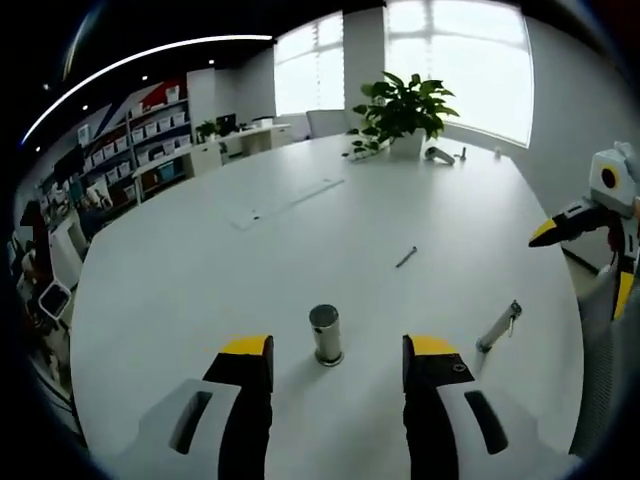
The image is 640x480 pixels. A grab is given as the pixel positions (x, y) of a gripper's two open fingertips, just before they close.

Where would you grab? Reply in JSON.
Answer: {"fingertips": [[298, 340], [353, 334]]}

